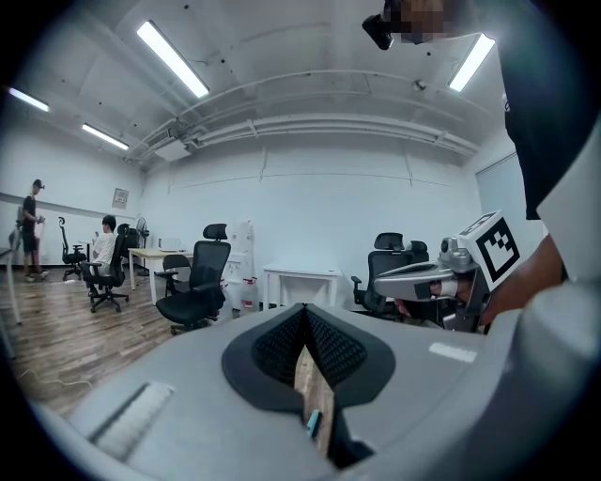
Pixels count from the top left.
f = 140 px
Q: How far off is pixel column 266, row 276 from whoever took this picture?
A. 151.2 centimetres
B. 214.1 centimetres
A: A.
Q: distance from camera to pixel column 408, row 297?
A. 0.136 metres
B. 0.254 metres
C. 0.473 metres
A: A.
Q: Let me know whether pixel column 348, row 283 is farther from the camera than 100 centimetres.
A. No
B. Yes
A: B.
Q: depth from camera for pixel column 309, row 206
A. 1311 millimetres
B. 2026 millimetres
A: B.
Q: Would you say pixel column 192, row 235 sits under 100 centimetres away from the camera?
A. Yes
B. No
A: B.
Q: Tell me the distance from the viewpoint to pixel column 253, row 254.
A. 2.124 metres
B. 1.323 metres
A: A.
